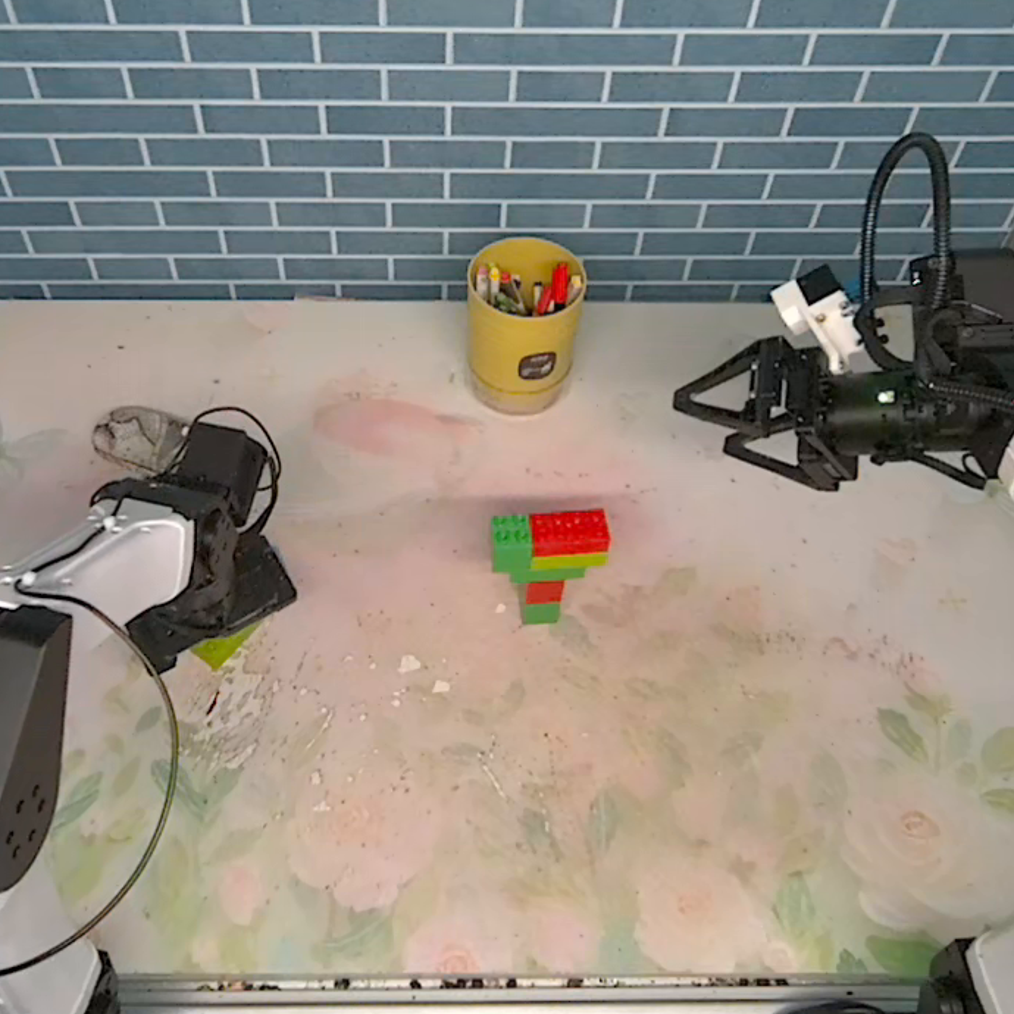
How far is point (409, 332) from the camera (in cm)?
121.6
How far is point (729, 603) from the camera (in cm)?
99.5
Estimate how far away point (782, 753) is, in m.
0.912
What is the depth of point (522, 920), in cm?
82.4
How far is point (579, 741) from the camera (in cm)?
92.0
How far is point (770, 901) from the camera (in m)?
0.835
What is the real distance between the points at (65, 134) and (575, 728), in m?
0.760
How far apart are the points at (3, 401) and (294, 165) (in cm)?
39.8
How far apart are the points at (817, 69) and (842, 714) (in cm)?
60.1
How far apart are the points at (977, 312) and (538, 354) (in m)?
0.455
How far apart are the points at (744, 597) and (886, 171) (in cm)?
42.9
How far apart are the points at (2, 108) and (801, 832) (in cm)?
98.4
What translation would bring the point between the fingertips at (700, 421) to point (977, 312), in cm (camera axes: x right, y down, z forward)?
13.6, -6.9, -14.4
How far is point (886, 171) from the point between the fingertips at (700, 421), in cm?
21.7
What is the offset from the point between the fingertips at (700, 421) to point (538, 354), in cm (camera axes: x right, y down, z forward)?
-9.9, -6.0, 24.5
